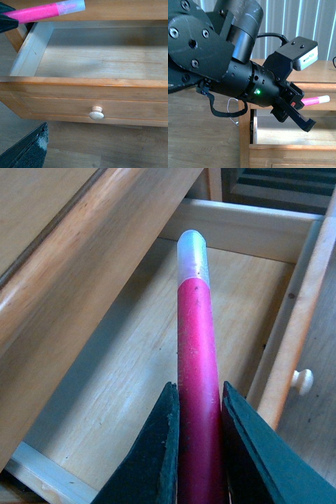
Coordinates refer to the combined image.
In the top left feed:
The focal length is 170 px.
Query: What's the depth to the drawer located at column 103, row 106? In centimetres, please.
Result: Roughly 28.4 cm from the viewpoint.
